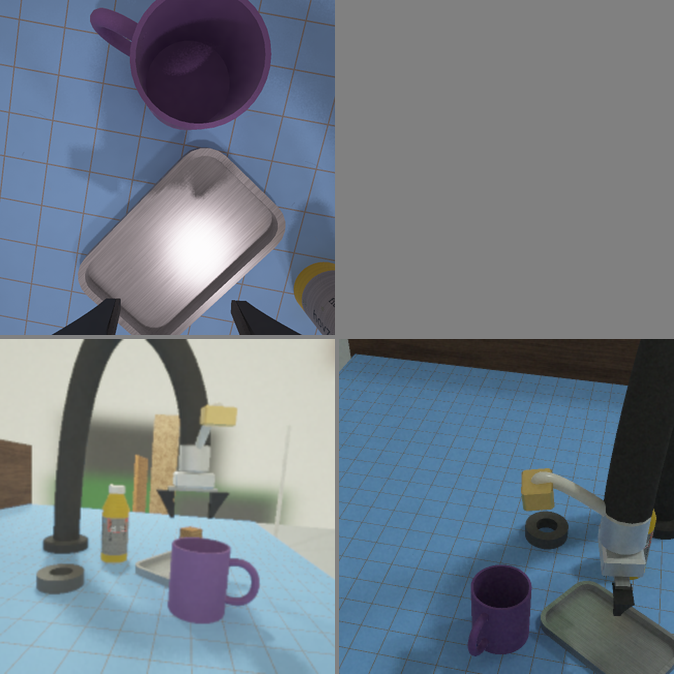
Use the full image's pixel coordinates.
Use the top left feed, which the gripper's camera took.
The direct distance between the point at (250,247) and the tray @ (182,245) works out to 0.058 m.
Along the camera's viewing axis, the mug @ (193,58) is 0.220 m out.
In this image, the depth of the point at (226,160) is roughly 0.221 m.
From the viewpoint of this photo, the tray @ (182,245) is 0.241 m away.
Between the mug @ (193,58) and the point at (225,319), the distance is 0.232 m.
The camera is separated from the point at (104,62) by 0.223 m.
From the viewpoint of this photo, the point at (274,263) is 0.247 m away.
